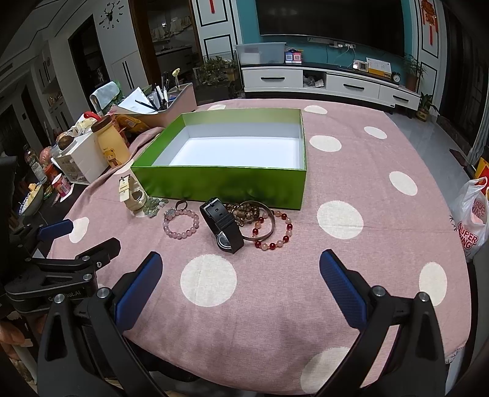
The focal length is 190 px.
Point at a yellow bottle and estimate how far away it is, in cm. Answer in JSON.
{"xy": [114, 149], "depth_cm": 40.0}
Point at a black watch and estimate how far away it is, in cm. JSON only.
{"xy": [221, 222], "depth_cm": 20.1}
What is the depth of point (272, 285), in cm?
20.0
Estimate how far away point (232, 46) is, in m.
1.611
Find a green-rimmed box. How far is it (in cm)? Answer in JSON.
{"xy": [229, 154], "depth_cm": 38.0}
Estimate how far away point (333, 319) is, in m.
0.158
